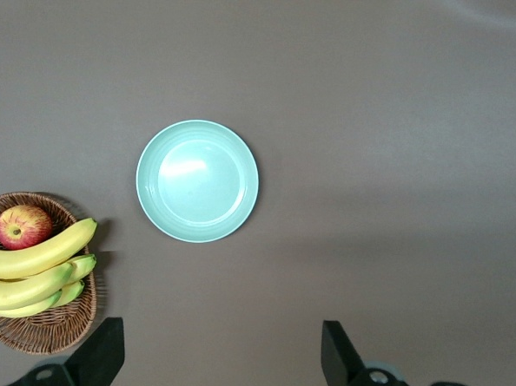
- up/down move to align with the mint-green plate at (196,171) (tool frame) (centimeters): 9.5 up
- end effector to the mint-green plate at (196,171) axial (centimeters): 40.7
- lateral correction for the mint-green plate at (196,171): left
